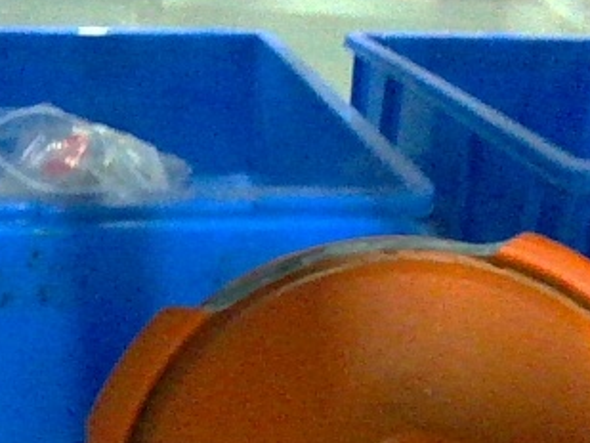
Between the surface at x=153, y=300 and the surface at x=493, y=176, which is further from where the shot was taken?
Answer: The surface at x=493, y=176.
Less than 300 millimetres from the camera: is that where the surface at x=81, y=281 is?
Answer: No.
is the surface at x=371, y=100 nearer to camera compared to the surface at x=184, y=275
Answer: No.
